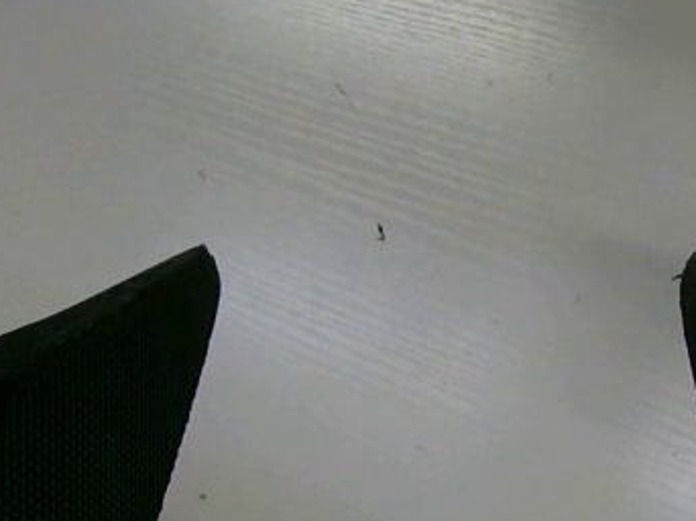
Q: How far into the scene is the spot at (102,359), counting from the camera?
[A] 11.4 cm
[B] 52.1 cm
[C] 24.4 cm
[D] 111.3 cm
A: A
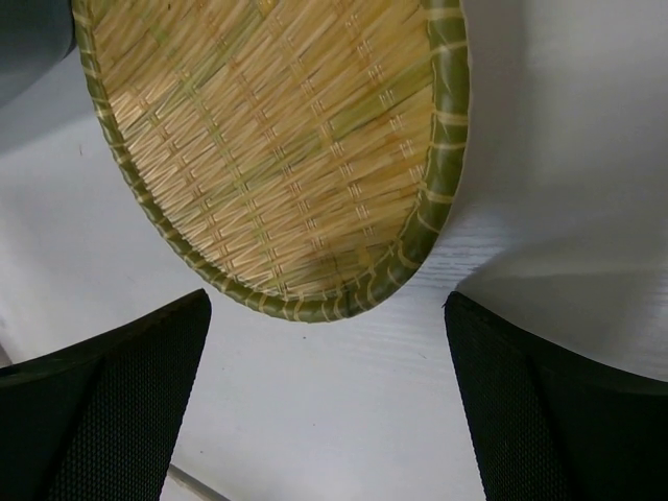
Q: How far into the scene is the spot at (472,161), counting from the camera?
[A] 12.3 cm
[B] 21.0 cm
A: A
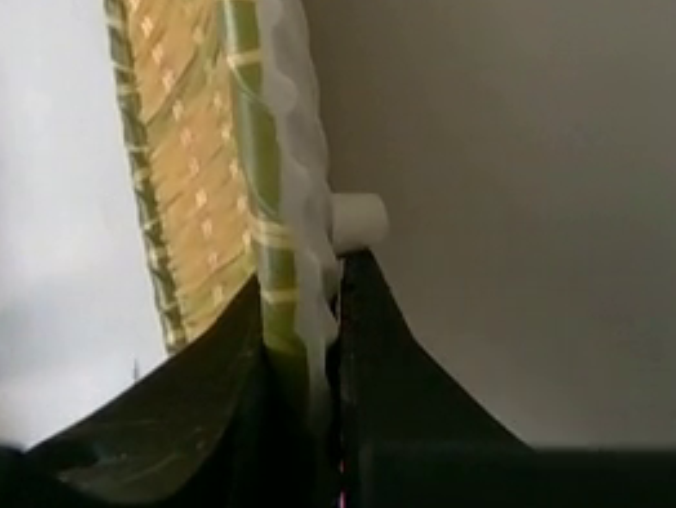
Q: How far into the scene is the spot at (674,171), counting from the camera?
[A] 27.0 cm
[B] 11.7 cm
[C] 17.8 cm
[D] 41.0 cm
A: B
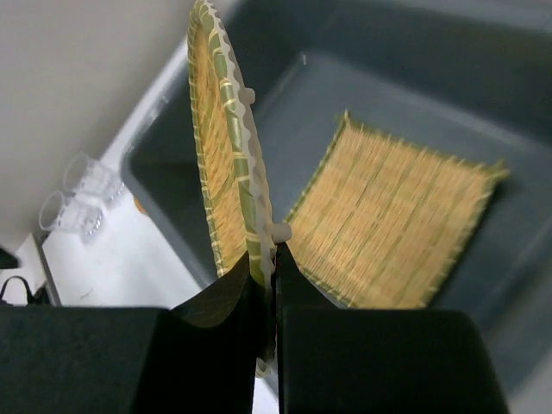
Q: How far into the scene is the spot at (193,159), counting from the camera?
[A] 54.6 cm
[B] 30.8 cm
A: A
